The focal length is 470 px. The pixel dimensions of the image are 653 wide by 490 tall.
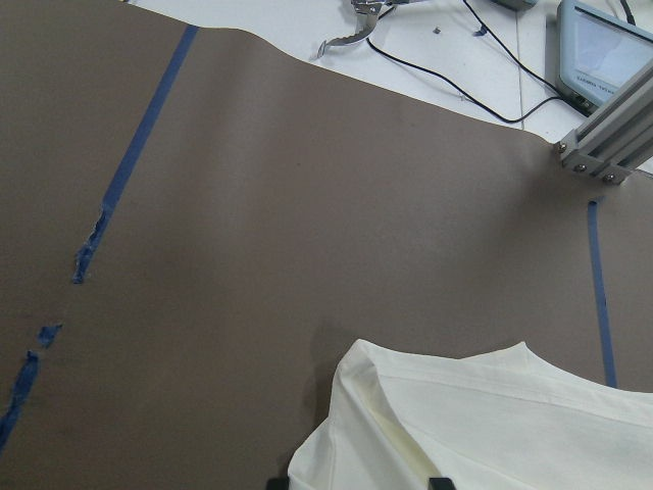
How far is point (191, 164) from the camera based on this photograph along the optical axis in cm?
35.5

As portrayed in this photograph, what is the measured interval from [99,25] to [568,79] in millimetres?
598

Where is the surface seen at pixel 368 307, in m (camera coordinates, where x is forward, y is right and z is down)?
(0.340, 0.030, 0.043)

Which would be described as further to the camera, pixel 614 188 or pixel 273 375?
pixel 614 188

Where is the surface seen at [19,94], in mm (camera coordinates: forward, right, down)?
(344, -223, -112)

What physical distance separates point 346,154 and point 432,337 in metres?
0.164

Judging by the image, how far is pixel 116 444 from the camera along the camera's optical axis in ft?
0.860

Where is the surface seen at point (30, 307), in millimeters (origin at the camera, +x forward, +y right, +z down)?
(282, -177, 36)

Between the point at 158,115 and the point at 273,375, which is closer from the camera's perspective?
the point at 273,375

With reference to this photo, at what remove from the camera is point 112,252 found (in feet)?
1.017

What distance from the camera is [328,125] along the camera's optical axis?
40.7cm

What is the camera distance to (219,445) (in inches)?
10.85

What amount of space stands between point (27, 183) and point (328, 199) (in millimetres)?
209

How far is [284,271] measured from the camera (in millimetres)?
336

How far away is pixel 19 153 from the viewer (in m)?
0.324

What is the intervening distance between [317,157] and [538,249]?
203 millimetres

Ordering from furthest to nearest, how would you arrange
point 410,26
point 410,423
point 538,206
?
point 410,26, point 538,206, point 410,423

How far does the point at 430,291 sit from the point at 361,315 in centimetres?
6.0

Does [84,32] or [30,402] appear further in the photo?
[84,32]

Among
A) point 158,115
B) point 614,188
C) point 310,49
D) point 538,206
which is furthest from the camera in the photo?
point 310,49

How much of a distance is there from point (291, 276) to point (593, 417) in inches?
9.56

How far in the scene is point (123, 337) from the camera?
11.36 inches

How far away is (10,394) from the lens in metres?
0.260
